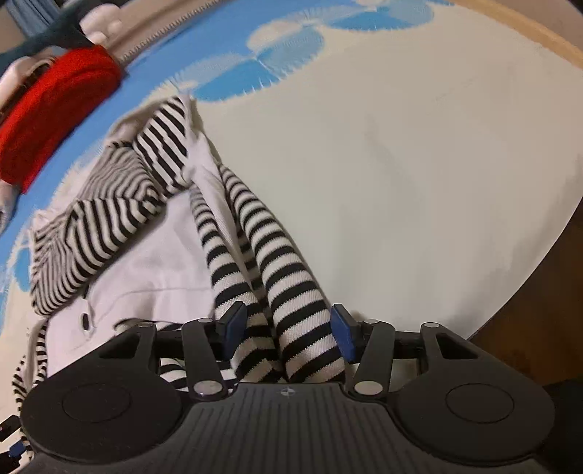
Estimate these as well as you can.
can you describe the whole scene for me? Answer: a white garment with black-and-white striped parts is spread out on a cream surface that has blue patterned areas towards the top. a black gripper with blue-tipped fingers reaches in from the bottom, close to the striped fabric. there's something red and some patterned fabric in the top left, and a brown area shows on the right.
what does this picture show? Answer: a white garment with black-and-white striped parts lies on a pale surface with blue patterns, seen from above a black gripper.
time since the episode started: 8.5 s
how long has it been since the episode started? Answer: 8.5 seconds
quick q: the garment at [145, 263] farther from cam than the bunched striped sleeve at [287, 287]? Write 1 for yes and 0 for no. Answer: 1
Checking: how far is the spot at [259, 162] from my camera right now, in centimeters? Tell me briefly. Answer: 26.9 cm.
